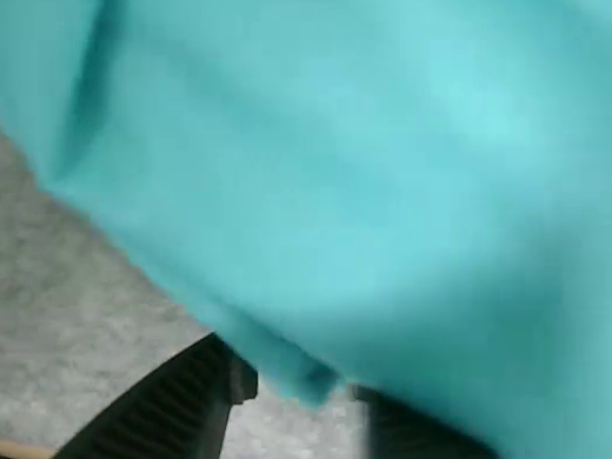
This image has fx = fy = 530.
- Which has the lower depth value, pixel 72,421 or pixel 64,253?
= pixel 64,253
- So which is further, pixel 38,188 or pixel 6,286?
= pixel 6,286
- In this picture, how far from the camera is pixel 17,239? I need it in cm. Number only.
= 12.3
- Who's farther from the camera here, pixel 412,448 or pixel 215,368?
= pixel 215,368
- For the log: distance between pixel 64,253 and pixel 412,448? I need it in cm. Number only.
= 8.9
